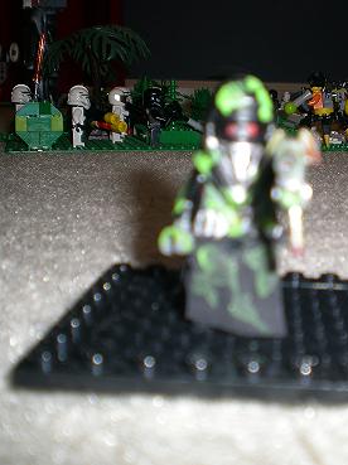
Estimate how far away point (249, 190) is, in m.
0.117
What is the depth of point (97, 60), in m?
0.522
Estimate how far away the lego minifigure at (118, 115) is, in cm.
52.0
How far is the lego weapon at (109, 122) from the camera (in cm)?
50.5
